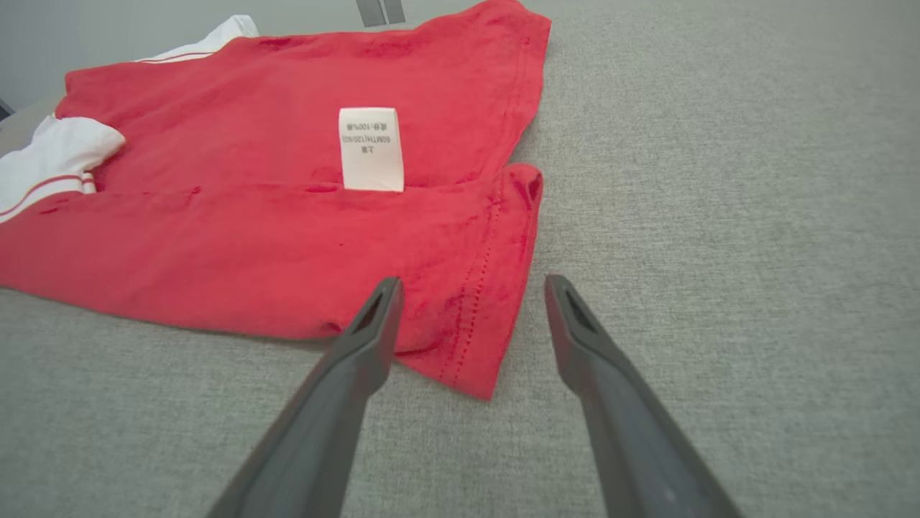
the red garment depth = 16 centimetres.
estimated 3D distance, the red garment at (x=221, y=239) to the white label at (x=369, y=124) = 9 centimetres.
